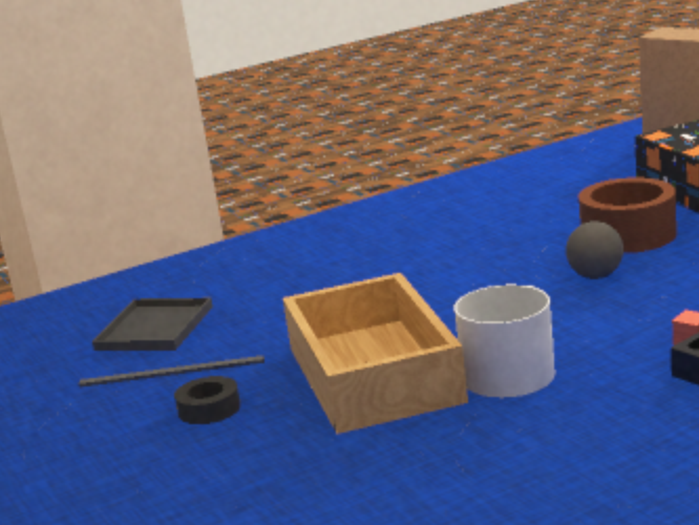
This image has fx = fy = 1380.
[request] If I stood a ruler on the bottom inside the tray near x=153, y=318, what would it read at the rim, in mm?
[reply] 8
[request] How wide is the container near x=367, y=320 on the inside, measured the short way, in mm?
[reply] 97
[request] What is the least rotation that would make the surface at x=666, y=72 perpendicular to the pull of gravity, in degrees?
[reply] 90
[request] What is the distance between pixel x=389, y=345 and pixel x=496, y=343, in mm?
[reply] 152
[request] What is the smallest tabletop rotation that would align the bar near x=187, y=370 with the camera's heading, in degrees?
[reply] 89
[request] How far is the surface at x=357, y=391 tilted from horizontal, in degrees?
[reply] 90
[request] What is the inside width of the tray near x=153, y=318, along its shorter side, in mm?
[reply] 81
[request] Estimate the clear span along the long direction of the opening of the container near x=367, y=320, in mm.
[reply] 168
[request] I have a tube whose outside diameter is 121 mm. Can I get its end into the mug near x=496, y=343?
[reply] nope
